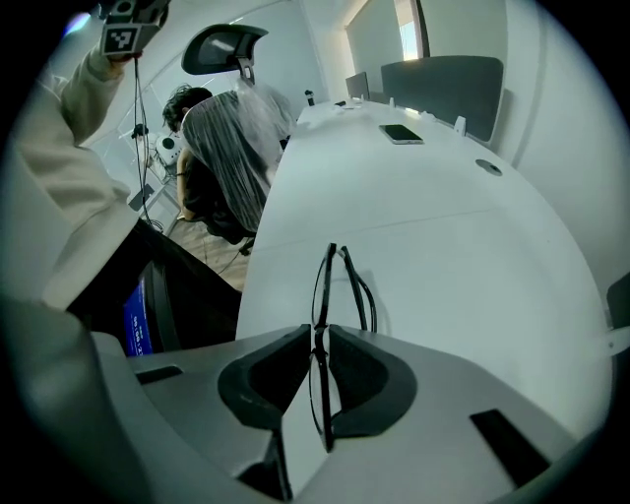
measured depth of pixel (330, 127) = 48.0 cm.
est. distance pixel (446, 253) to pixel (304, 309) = 16.8 cm.
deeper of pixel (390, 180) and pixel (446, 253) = Pixel (390, 180).
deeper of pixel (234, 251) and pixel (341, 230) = Pixel (234, 251).
